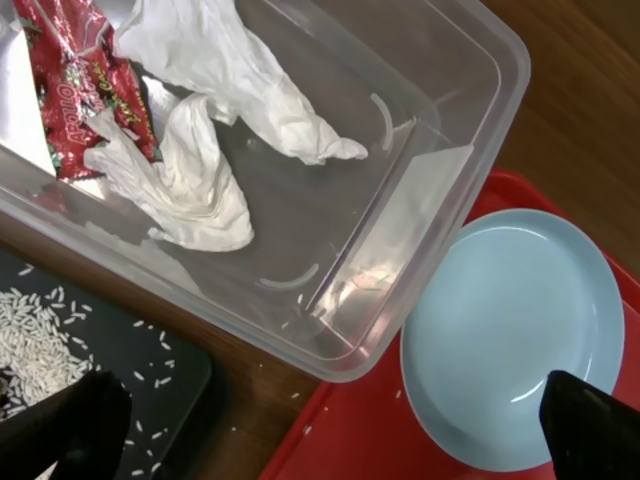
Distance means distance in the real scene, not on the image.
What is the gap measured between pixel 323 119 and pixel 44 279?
192 millimetres

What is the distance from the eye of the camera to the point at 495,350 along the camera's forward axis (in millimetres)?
313

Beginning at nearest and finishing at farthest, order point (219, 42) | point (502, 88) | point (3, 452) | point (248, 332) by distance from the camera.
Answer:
point (3, 452)
point (248, 332)
point (502, 88)
point (219, 42)

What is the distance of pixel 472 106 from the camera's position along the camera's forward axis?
0.227 metres

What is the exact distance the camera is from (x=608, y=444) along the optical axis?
0.230 ft

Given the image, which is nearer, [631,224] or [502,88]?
[502,88]

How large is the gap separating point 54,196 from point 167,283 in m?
0.124

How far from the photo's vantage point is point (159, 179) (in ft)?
0.816

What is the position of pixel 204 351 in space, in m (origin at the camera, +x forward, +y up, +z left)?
(0.269, -0.069, 0.071)

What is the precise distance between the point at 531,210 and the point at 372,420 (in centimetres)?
18.6

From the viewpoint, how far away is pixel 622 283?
1.090ft

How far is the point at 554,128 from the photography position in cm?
33.0

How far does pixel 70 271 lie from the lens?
254 millimetres

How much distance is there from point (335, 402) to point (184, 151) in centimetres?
18.5

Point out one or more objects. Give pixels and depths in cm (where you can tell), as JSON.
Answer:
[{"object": "black tray", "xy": [182, 388], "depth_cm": 26.6}, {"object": "clear plastic tub", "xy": [468, 80]}, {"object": "crumpled white paper", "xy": [196, 150], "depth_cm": 24.7}, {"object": "red-and-white wrapper", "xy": [80, 80], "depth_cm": 24.1}]

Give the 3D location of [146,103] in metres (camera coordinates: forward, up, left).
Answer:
(0.253, 0.079, 0.100)

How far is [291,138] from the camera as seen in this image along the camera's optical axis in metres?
0.255
